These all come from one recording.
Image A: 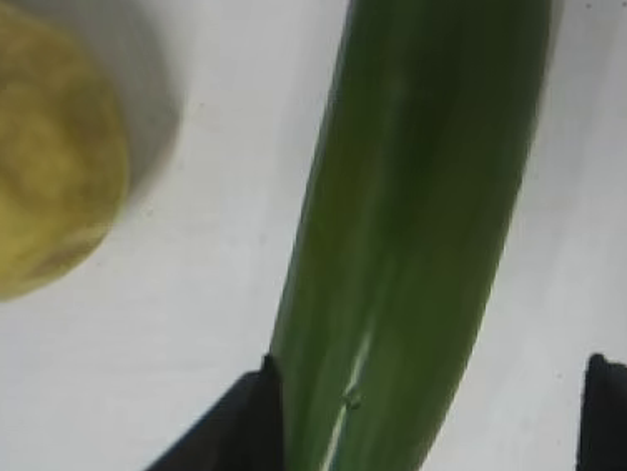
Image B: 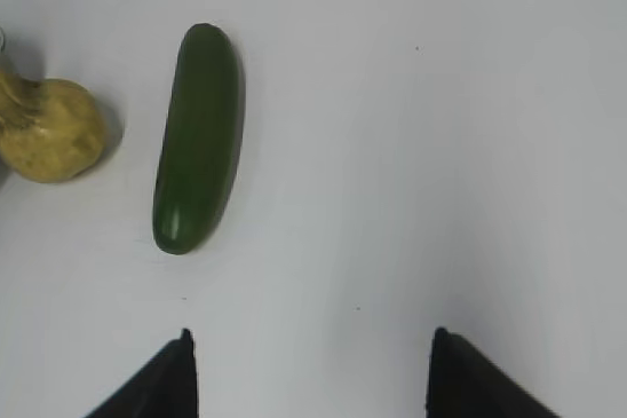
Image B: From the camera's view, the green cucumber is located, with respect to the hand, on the left.
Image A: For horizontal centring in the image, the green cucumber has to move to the left.
